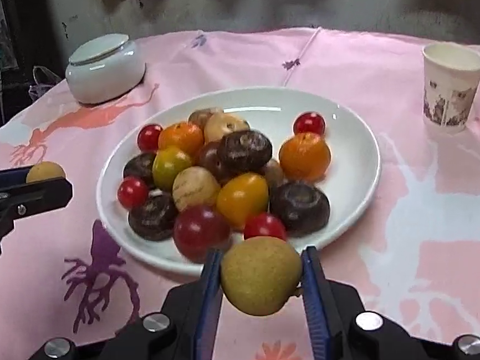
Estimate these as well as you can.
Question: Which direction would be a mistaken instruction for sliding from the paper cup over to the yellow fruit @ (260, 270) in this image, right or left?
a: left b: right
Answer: b

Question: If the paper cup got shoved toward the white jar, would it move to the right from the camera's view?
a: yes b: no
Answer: b

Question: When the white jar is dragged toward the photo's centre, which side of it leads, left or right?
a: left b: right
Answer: b

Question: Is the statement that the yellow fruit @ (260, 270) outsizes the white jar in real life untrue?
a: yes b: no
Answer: a

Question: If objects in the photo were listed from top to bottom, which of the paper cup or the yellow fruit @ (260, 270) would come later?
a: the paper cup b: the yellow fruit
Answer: b

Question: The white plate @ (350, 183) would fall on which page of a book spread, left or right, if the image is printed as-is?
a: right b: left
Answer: a

